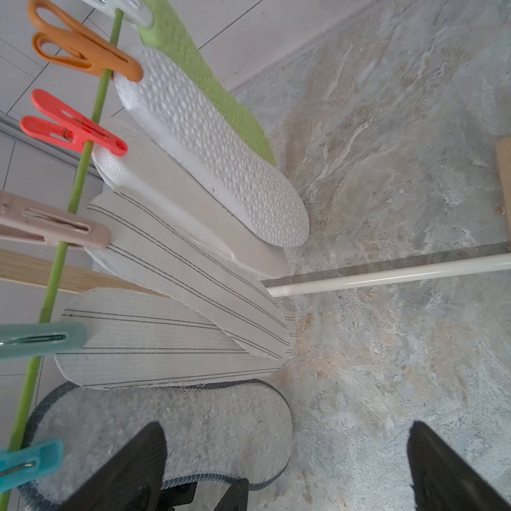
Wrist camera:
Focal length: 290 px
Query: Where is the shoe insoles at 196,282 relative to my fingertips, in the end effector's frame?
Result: left 2.9 inches, then down 1.1 inches, then forward 5.8 inches
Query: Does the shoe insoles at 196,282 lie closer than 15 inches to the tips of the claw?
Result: yes
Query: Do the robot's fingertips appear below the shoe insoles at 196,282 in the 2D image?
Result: yes
